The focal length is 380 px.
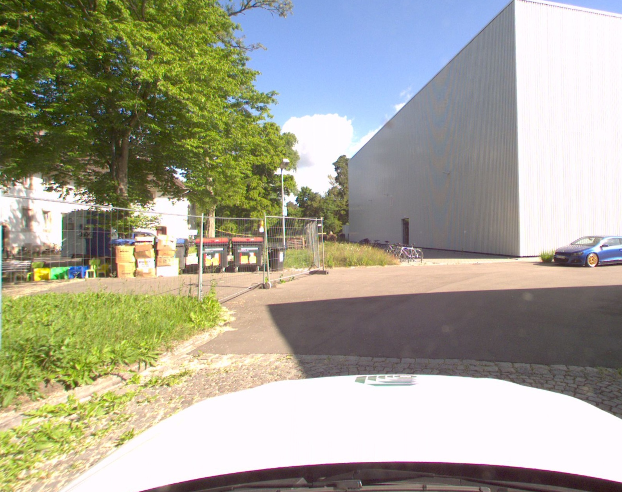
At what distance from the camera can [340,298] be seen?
8.78 meters

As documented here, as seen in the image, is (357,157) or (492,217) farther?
(357,157)

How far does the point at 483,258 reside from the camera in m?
19.5

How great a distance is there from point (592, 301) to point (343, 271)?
9184 millimetres

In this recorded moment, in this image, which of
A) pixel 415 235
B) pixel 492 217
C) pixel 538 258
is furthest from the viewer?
pixel 415 235

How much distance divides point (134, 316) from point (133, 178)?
15940mm

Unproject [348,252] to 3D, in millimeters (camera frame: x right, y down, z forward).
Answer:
(1905, 302, 18028)

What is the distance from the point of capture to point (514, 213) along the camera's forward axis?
64.4 ft

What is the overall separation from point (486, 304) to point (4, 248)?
7.37 m

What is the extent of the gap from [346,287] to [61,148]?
1087 cm

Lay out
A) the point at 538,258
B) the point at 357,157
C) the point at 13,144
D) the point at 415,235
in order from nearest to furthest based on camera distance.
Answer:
1. the point at 13,144
2. the point at 538,258
3. the point at 415,235
4. the point at 357,157

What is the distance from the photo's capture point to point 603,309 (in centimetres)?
648

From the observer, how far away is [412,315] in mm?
6584

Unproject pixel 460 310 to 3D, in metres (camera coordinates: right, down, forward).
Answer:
(2.86, 1.22, 6.84)

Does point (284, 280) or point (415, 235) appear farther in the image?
point (415, 235)

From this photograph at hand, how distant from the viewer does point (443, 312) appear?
675cm

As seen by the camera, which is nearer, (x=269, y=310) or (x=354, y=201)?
(x=269, y=310)

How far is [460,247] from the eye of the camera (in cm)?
2617

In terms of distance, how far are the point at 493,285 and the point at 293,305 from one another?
5.55 m

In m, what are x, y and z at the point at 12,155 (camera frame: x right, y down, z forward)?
(-11.04, -3.42, 16.71)

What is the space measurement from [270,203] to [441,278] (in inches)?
1811

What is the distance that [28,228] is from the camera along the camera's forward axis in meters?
36.1

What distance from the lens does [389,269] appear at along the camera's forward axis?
15.6 m
